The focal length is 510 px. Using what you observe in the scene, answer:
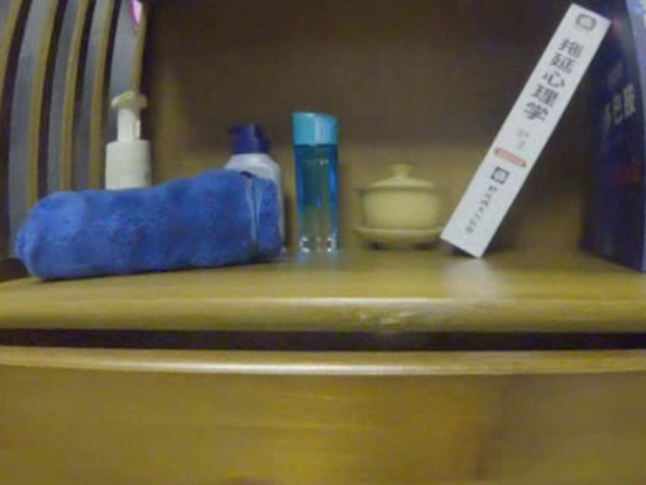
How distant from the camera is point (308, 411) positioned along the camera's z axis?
0.153m

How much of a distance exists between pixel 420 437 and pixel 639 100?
283 mm

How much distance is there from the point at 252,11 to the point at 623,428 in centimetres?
57.7

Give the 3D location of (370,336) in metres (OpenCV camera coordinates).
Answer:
(0.016, 0.037, 0.174)

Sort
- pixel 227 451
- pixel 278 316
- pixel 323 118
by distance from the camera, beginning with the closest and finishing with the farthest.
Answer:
pixel 227 451, pixel 278 316, pixel 323 118

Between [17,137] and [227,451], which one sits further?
[17,137]

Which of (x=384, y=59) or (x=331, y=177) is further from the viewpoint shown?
(x=384, y=59)

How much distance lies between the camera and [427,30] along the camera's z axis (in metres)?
0.506

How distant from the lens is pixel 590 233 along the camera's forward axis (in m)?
0.433

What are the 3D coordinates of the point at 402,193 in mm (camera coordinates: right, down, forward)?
(63, -47, 406)

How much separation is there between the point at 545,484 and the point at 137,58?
0.592 meters

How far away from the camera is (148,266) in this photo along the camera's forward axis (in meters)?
0.305

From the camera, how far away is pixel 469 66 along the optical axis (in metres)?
0.501

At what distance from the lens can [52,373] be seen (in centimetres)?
16.6

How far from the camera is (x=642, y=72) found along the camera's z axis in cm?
26.6

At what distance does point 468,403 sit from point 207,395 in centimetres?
8.5

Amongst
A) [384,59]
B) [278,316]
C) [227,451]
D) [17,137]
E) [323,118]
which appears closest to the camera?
[227,451]

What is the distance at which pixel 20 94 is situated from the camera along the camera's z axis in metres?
0.344

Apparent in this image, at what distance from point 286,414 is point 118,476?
0.251ft

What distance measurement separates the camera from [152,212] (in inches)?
11.94

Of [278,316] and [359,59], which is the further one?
[359,59]

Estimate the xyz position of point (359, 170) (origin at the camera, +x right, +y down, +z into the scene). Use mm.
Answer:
(36, -86, 517)

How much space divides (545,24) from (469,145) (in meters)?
0.200
